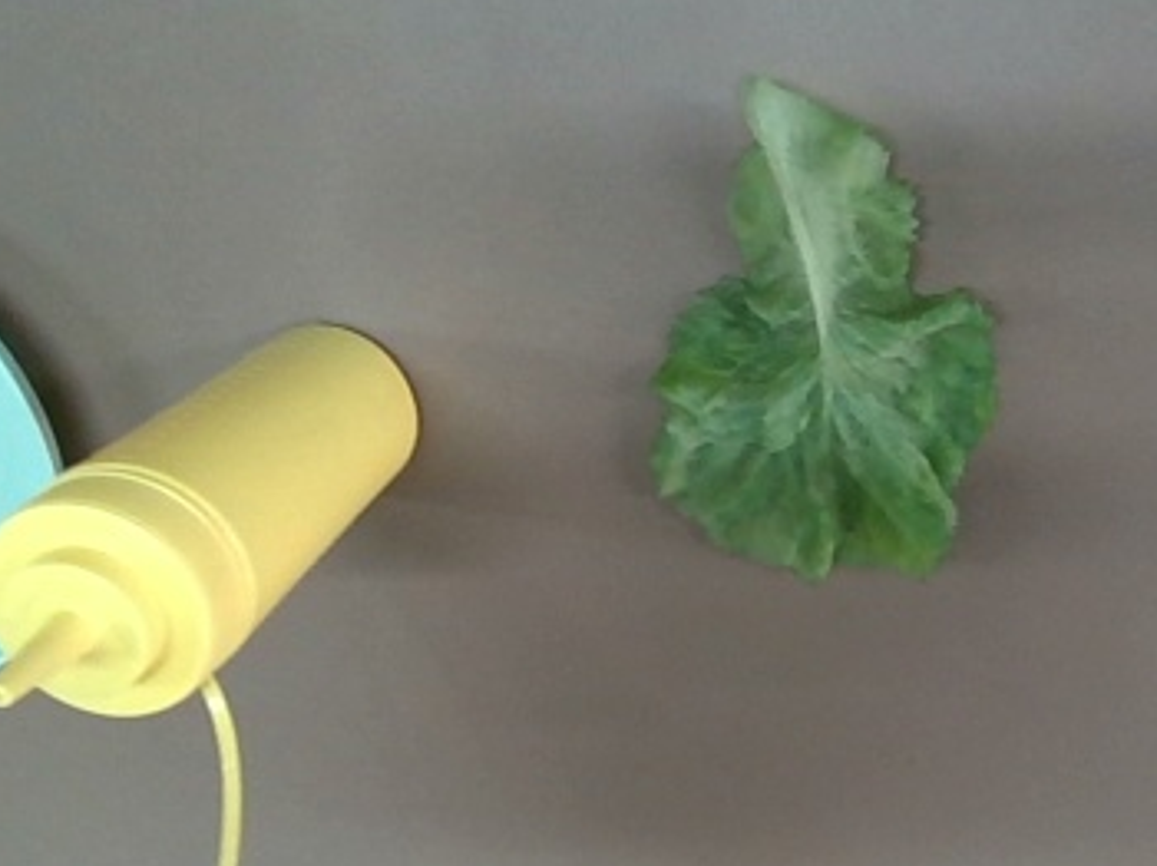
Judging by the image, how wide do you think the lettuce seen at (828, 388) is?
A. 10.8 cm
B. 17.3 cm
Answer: A
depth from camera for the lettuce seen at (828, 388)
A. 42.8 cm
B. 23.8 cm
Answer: A
